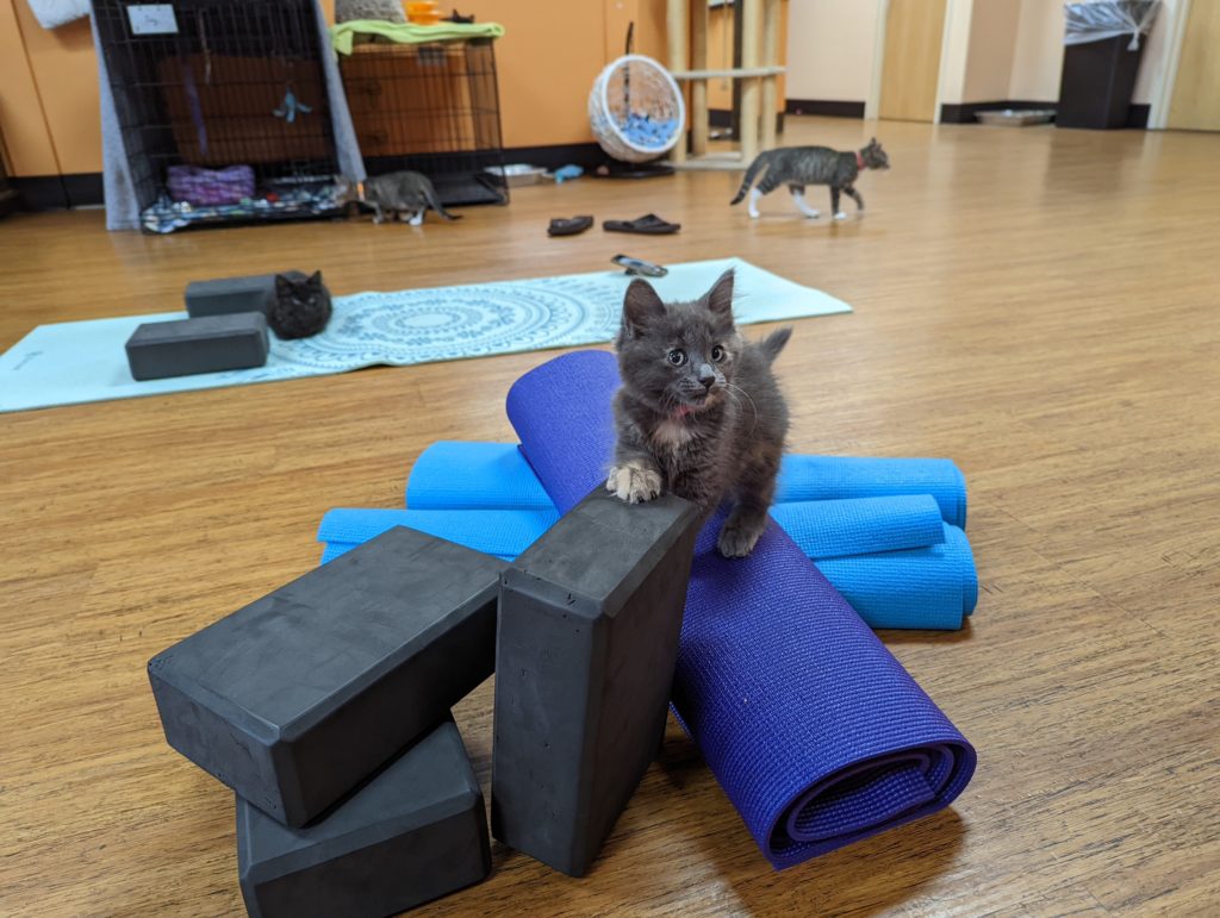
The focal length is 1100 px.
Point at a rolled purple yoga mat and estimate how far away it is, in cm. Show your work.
Pixel: (764, 659)
Opposite edges: (529, 373), (900, 823)
Apparent size = √((900 − 529)² + (823 − 373)²) = 583 px
Actual size ≈ 43.6 cm
Distance = focal length × actual size ÷ apparent size = 1100 × 43.6 ÷ 583 = 82.3 cm
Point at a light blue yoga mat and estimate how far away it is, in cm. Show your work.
Pixel: (531, 523)
Opposite edges: (317, 532), (942, 523)
Apparent size = √((942 − 317)² + (532 − 523)²) = 625 px
Actual size ≈ 61.0 cm
Distance = focal length × actual size ÷ apparent size = 1100 × 61.0 ÷ 625 = 107.4 cm
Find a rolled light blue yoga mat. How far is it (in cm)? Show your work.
Pixel: (859, 574)
Opposite edges: (322, 520), (971, 574)
Apparent size = √((971 − 322)² + (574 − 520)²) = 651 px
Actual size ≈ 61.4 cm
Distance = focal length × actual size ÷ apparent size = 1100 × 61.4 ÷ 651 = 103.7 cm
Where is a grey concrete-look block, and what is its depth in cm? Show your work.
Pixel: (587, 672)
Opposite edges: (540, 859), (623, 504)
Apparent size = √((623 − 540)² + (859 − 504)²) = 365 px
Actual size ≈ 25.0 cm
Distance = focal length × actual size ÷ apparent size = 1100 × 25.0 ÷ 365 = 75.3 cm
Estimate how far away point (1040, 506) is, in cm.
123.3
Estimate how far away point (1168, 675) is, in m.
0.959
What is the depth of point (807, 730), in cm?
78.4
